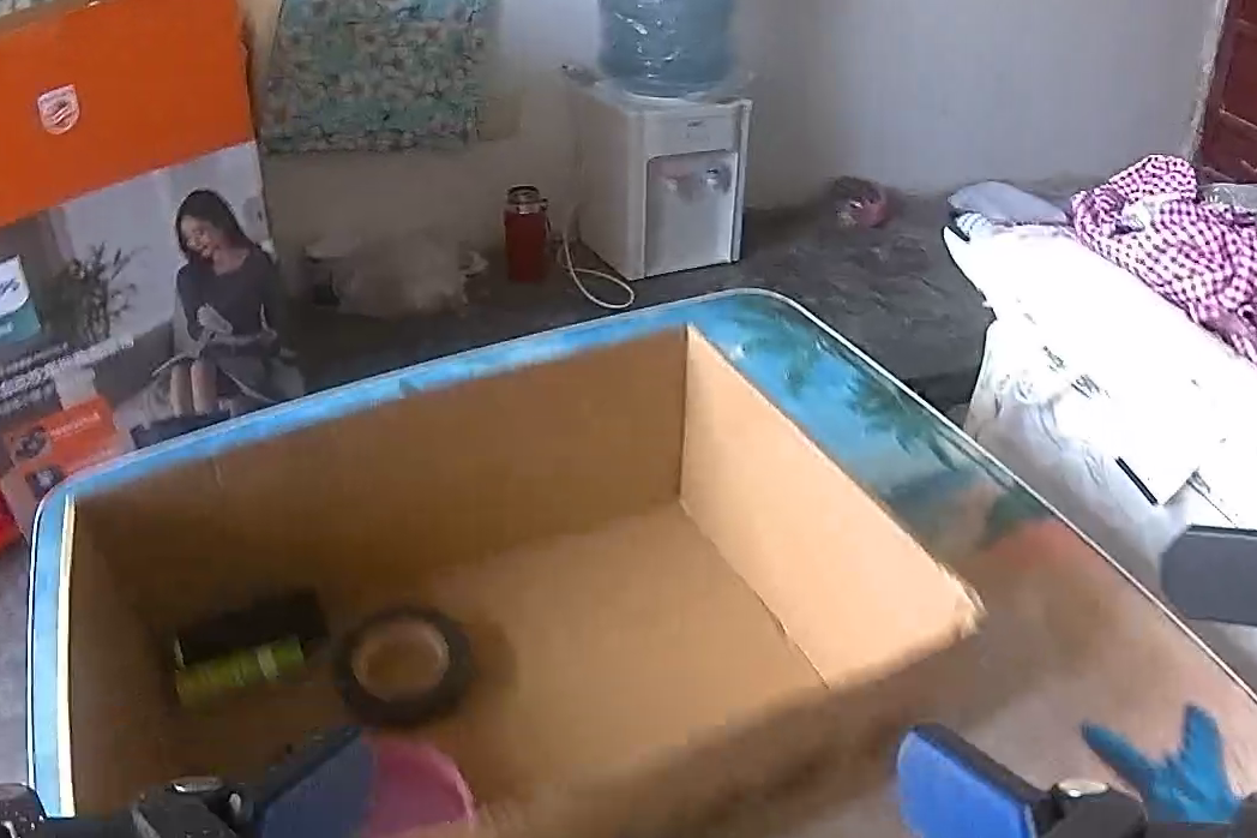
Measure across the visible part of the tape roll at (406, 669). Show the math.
Physical size: about 6.4 cm
Opposite edges: (336, 677), (472, 657)
Apparent size = sqrt((472 - 336)^2 + (677 - 657)^2) = 137 px
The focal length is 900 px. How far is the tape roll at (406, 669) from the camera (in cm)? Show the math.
Distance from the camera = focal length * physical size / apparent size = 900 * 6.4 / 137 = 42.0 cm
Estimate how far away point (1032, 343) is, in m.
0.69
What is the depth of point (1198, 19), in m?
2.16
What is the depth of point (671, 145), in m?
1.59
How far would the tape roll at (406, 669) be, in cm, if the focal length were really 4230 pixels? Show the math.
Distance from the camera = focal length * physical size / apparent size = 4230 * 6.4 / 137 = 197.6 cm
